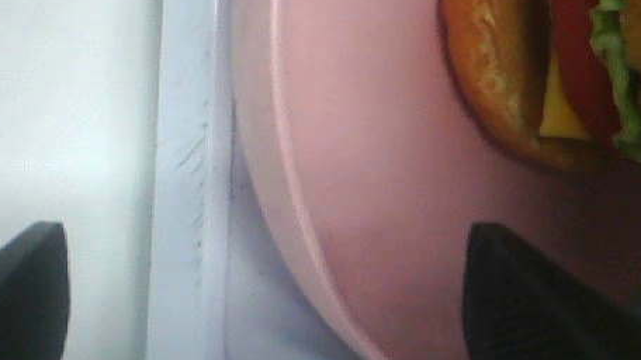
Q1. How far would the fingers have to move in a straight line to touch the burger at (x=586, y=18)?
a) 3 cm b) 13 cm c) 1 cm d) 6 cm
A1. b)

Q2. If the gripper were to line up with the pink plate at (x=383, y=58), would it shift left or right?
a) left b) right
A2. b)

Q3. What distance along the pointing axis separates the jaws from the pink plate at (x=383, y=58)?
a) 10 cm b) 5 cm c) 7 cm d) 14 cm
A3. a)

